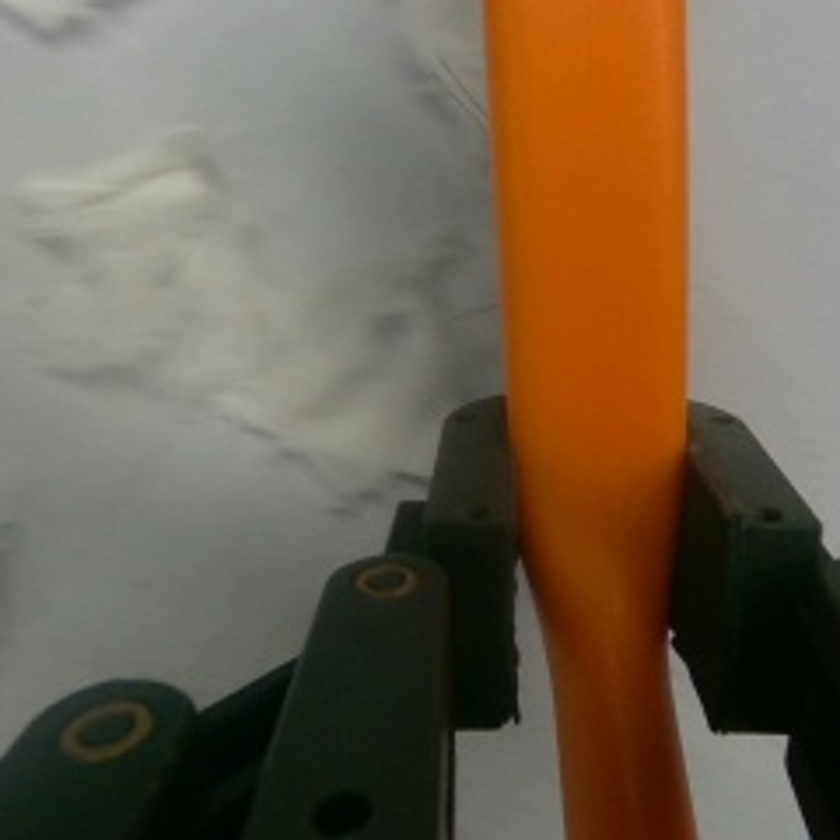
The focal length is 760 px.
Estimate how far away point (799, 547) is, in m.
0.075
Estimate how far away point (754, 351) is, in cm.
16.6
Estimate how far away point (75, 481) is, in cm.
14.4
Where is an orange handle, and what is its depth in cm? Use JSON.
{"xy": [586, 61], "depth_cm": 7.8}
